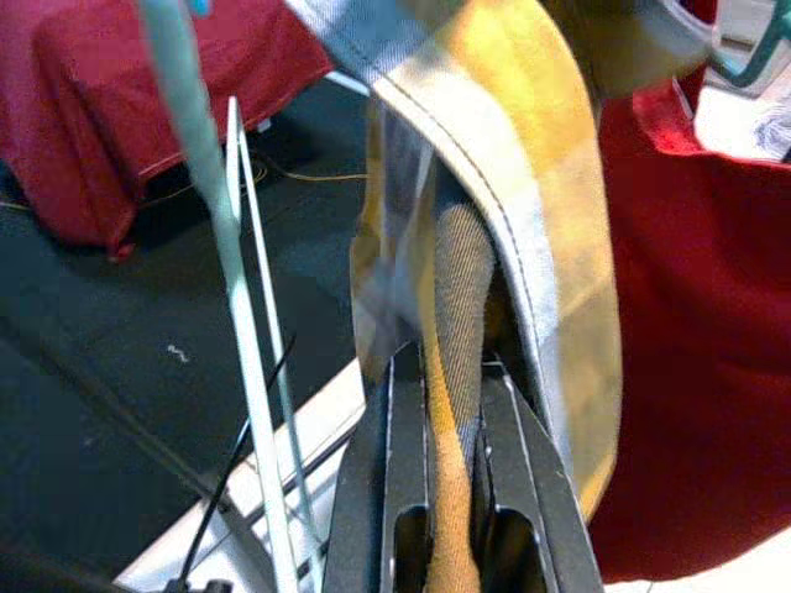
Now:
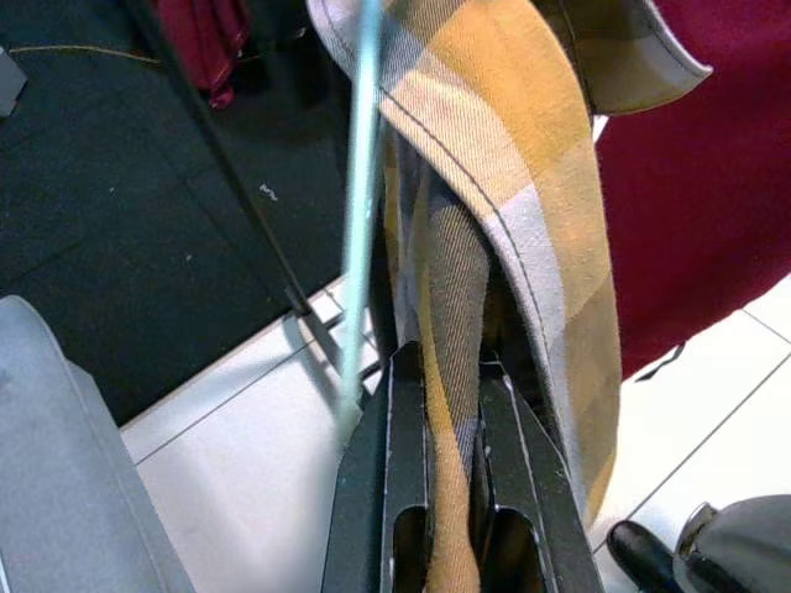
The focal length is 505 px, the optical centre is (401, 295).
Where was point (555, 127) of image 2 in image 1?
moved
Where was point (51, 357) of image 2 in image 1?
out of view
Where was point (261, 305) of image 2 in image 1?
[174, 492]
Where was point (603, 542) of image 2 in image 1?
out of view
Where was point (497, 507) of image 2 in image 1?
on the gripper
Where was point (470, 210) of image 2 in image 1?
moved
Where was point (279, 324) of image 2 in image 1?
[196, 516]
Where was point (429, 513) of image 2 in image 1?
on the gripper
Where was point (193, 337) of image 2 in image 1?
[92, 548]
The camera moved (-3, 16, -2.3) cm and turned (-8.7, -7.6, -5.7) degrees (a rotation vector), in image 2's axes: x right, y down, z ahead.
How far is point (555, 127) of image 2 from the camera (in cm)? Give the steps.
Match in image 1: it moved, so can't triangulate
Depth ≈ 8.8 cm
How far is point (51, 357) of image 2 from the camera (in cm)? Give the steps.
Match in image 1: out of view, so can't triangulate
Depth ≈ 59.9 cm
